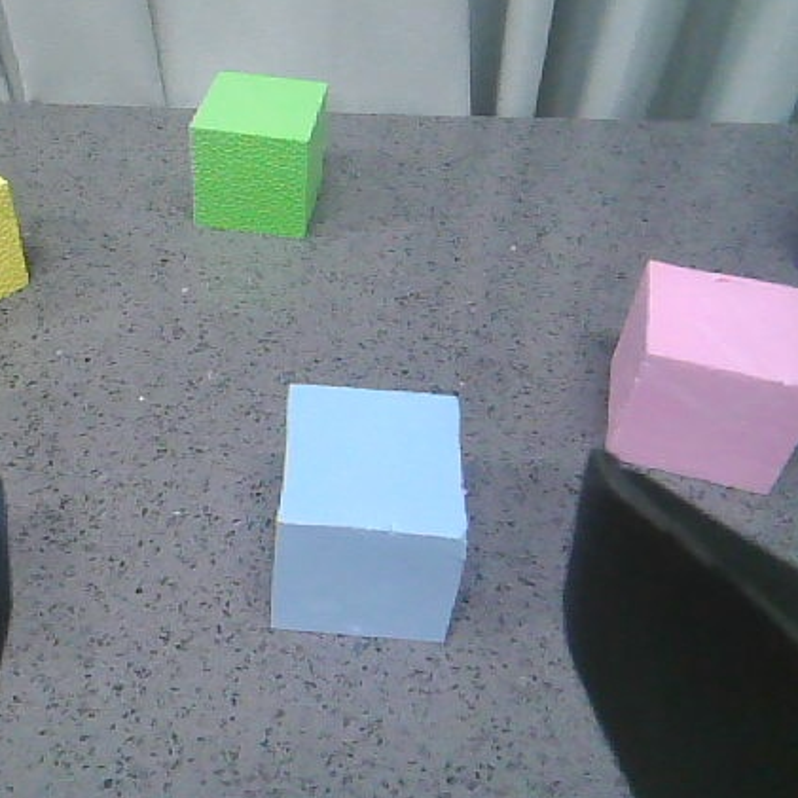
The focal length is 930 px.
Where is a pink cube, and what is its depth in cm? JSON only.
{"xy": [717, 368], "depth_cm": 34.0}
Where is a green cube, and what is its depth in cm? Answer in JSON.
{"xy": [258, 129], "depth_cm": 45.9}
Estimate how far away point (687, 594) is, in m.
0.084
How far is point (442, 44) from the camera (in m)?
0.571
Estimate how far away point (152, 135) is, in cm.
56.8
